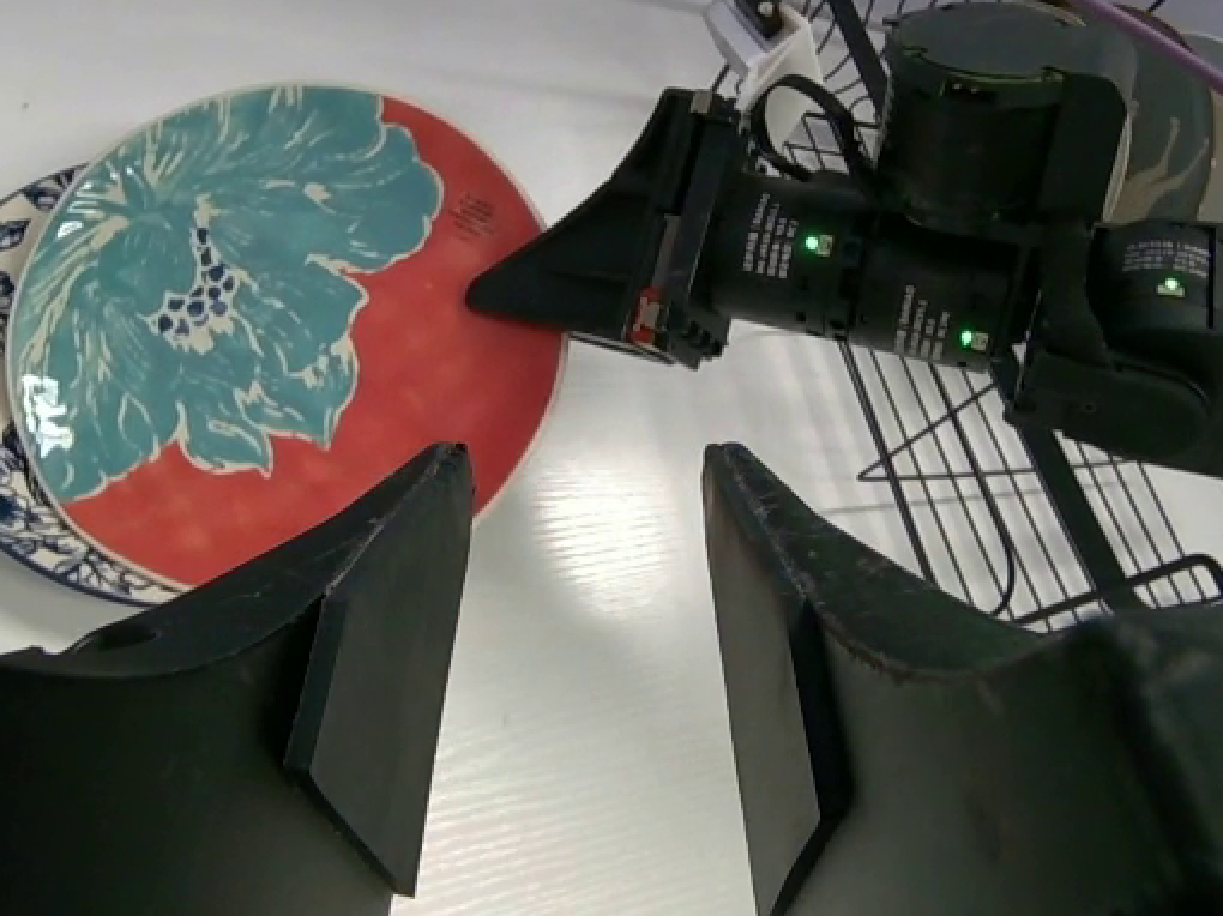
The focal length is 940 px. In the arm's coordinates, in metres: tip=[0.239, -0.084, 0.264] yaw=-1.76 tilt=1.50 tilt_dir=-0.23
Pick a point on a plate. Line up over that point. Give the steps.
Plate: at (248, 336)
Going straight down, the gripper lands at: (308, 761)
Gap right in the picture ≈ -0.056 m
Gap up in the picture ≈ 0.161 m
Picture right, in the arm's axes = (cos(yaw), sin(yaw)) = (cos(-1.76), sin(-1.76)) = (-0.188, -0.982)
Picture up, in the arm's axes = (-sin(yaw), cos(yaw)) = (0.982, -0.188)
Move = gap right × picture right + gap up × picture up = -0.056 × (-0.188, -0.982) + 0.161 × (0.982, -0.188) = (0.169, 0.025) m
New position = tip + move = (0.239, -0.084) + (0.169, 0.025) = (0.408, -0.059) m
Distance to move = √(0.169² + 0.025²) = 0.171 m
Lined up before the move (within 0.02 m)? 0.171 ≥ 0.02, so no
